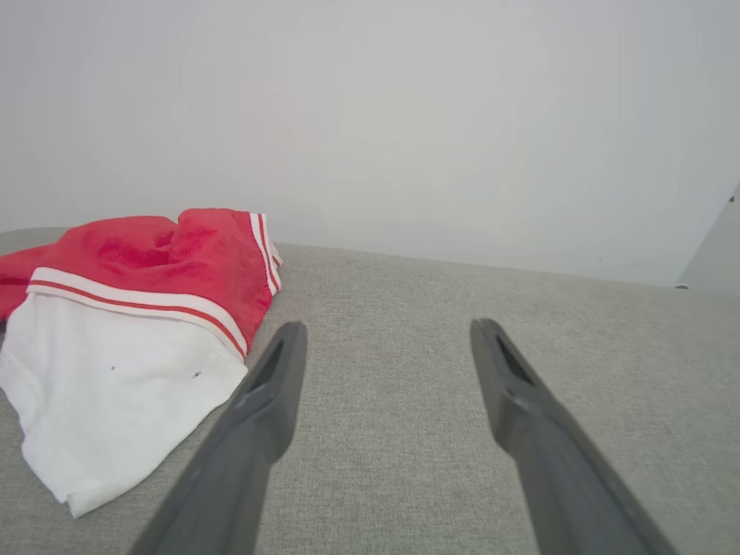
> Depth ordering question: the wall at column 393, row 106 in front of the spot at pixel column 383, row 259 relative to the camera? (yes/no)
no
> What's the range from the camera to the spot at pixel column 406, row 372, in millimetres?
around 303 mm
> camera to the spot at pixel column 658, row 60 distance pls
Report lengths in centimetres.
around 52.2 cm
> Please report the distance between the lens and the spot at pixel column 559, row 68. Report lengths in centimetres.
around 52.2 cm
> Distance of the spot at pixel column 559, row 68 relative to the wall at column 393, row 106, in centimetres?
around 22.5 cm
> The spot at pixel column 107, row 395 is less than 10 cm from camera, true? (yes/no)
no
